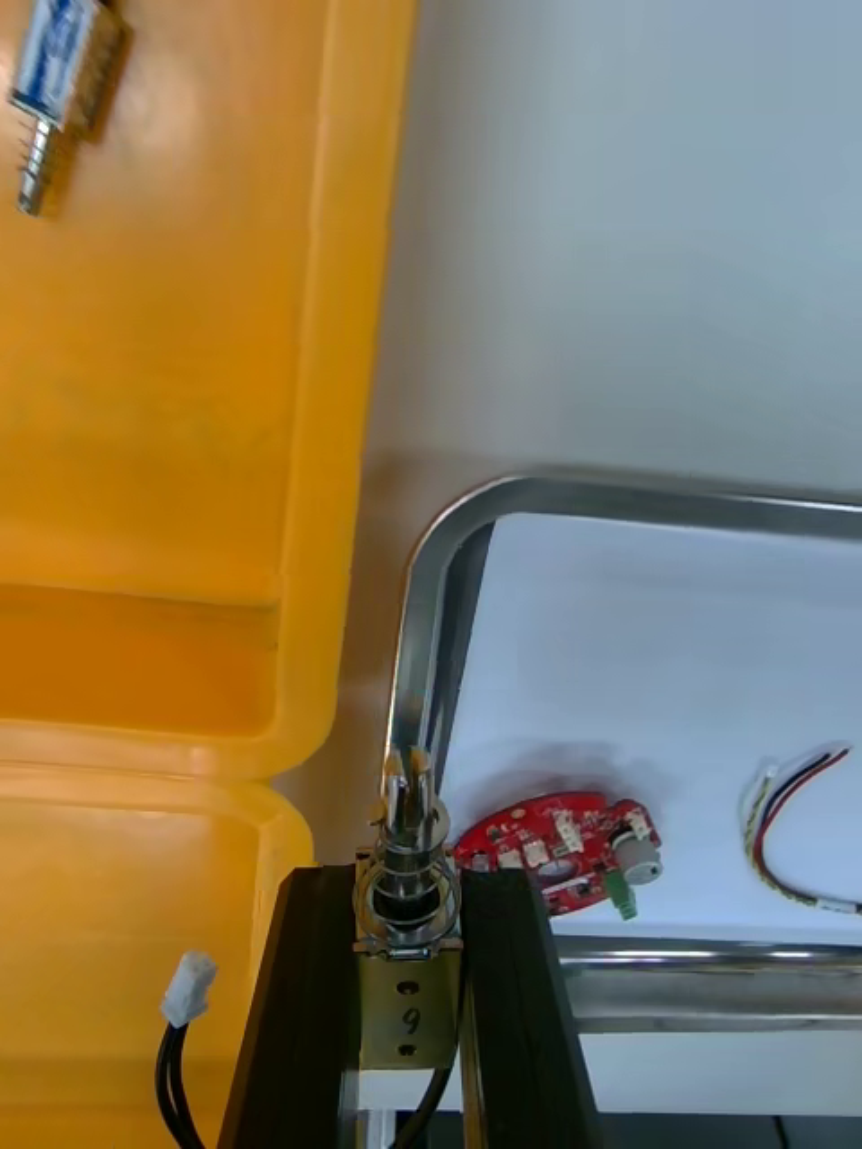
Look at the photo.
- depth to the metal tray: 0.324 meters
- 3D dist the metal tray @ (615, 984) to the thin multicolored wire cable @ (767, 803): 0.112 meters
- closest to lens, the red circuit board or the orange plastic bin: the orange plastic bin
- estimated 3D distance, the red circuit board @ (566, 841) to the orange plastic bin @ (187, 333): 0.230 meters
